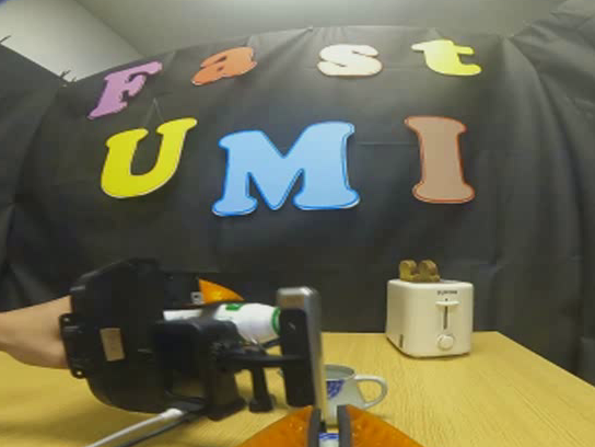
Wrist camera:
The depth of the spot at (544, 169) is 28.3 inches.
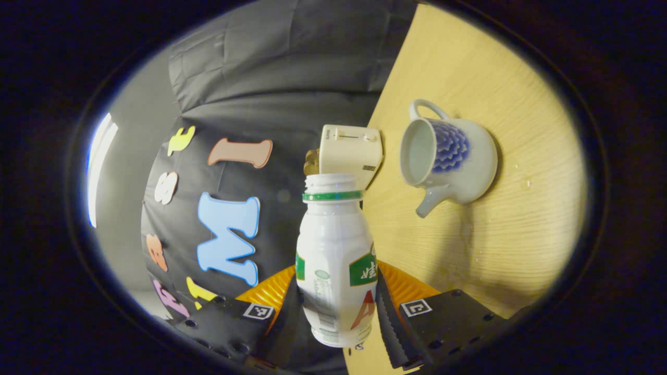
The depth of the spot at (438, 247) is 6.5 inches.
